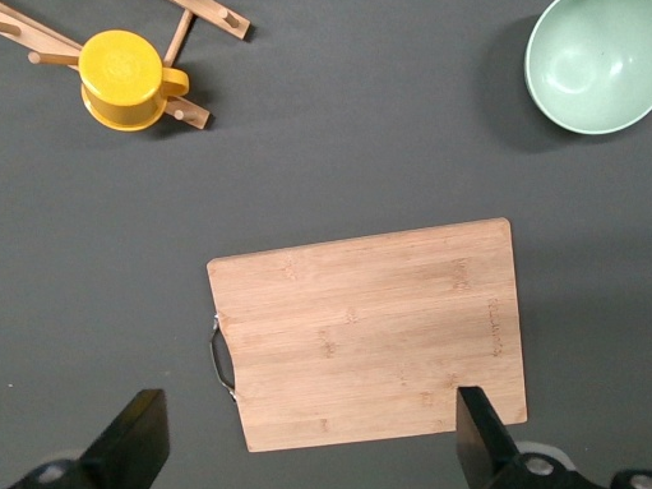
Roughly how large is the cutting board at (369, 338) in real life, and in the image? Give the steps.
True size ≈ 32.3 cm
Opposite edges: (231, 356), (518, 319)
Size in the image = sqrt((518 - 231)^2 + (356 - 319)^2) = 289 px
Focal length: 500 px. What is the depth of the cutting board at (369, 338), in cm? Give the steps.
Distance = focal length * true size / size in the image = 500 * 32.3 / 289 = 55.9 cm
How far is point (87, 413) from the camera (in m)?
0.601
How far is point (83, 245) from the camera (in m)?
0.559
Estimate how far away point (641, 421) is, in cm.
56.7
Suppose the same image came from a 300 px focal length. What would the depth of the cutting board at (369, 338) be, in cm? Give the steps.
Distance = focal length * true size / size in the image = 300 * 32.3 / 289 = 33.5 cm
